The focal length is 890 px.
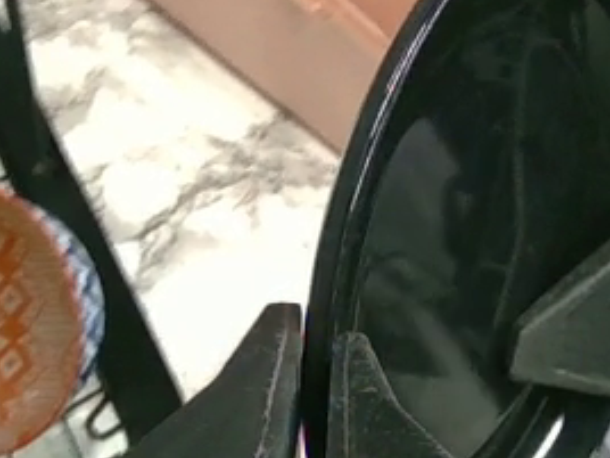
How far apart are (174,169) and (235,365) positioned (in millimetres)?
517

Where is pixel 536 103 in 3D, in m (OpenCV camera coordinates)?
(0.052, -0.028, 0.196)

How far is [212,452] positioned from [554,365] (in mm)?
145

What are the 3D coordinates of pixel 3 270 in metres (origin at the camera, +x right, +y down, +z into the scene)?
(-0.131, 0.018, 0.398)

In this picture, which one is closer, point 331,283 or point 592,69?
point 331,283

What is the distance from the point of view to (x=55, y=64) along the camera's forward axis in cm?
59.2

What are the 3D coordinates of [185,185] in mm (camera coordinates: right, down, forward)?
(-82, -30, 630)

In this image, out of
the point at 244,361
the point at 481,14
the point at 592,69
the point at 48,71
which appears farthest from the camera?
the point at 48,71

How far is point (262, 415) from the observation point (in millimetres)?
103

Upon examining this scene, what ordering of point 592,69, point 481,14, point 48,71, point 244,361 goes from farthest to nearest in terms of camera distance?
1. point 48,71
2. point 592,69
3. point 481,14
4. point 244,361

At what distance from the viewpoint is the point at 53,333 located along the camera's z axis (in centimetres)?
37.7

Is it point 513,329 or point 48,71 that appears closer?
point 513,329

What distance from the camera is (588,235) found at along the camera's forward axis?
224mm

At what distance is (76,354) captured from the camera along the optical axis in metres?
0.364

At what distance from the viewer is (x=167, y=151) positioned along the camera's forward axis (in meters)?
0.633

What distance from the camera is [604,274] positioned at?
0.218 metres

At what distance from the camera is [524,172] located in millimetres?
202

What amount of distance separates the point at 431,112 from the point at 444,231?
0.028 metres

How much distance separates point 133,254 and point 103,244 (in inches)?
4.11

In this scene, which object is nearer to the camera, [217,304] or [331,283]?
[331,283]

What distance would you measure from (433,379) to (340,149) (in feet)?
1.942

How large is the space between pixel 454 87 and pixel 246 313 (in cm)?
45.4

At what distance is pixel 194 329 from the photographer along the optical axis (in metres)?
0.573
